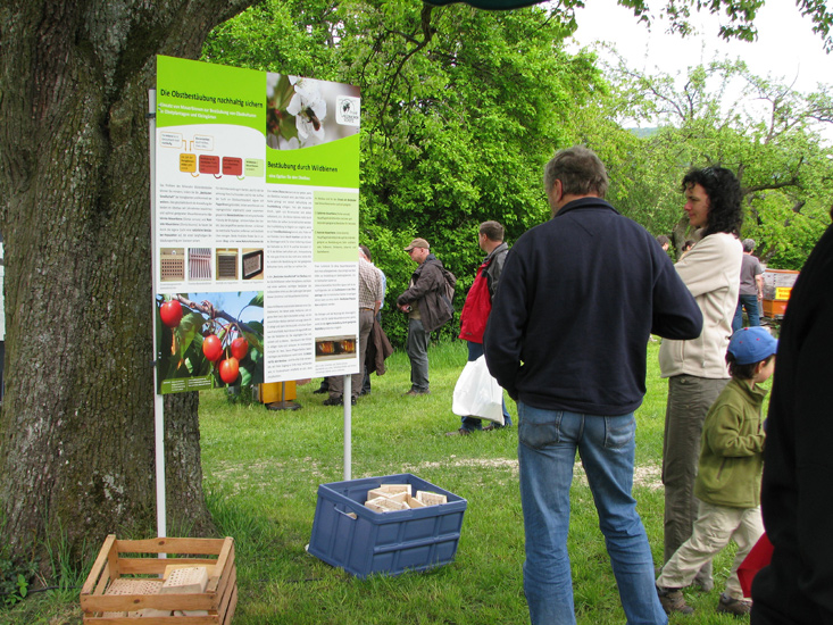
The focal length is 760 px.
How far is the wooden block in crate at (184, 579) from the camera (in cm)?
321.1
